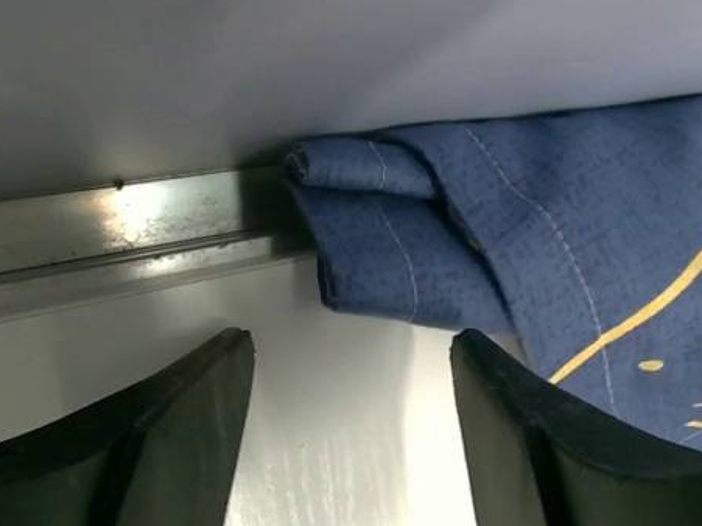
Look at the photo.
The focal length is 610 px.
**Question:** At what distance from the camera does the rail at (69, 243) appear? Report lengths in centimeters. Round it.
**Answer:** ~16cm

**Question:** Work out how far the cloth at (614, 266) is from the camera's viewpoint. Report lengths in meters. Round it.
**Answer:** ~0.16m

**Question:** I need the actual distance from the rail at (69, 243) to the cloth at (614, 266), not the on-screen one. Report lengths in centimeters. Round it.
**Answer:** ~15cm

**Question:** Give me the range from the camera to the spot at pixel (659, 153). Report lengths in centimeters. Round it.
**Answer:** ~18cm

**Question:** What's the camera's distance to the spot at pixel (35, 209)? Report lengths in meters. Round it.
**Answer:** ~0.16m

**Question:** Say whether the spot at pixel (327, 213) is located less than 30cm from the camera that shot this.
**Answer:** Yes

